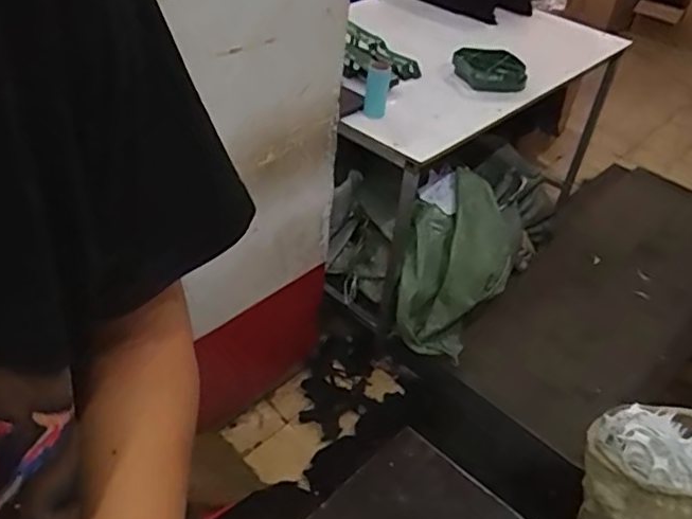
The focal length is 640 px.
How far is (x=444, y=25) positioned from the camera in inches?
82.39

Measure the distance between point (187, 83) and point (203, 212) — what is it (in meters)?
0.076

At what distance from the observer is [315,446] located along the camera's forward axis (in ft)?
5.901

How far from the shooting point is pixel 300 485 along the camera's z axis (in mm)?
1679

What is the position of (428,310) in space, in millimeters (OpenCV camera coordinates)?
(245, 152, 1889)

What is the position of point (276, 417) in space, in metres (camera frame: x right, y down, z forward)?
(-0.205, 0.464, 1.867)

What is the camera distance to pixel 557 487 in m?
1.669

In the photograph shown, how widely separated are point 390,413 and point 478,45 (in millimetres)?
1187

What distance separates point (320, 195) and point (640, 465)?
3.092 feet

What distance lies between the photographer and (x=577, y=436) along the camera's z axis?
176.2 centimetres

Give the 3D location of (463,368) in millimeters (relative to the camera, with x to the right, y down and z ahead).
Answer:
(362, 334, 1963)

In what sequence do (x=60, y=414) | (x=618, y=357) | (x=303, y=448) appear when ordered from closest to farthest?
(x=60, y=414), (x=303, y=448), (x=618, y=357)

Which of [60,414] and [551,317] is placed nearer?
[60,414]

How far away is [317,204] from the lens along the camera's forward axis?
5.242 ft

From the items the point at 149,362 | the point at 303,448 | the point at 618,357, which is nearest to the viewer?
the point at 149,362

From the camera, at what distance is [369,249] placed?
1.989 metres

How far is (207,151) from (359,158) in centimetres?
174.3

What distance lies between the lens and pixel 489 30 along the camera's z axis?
218.8 cm

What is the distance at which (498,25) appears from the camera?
2298mm

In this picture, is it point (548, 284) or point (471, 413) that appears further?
point (548, 284)

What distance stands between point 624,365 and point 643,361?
6.5cm

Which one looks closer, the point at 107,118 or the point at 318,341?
the point at 107,118

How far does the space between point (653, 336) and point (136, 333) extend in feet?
7.038
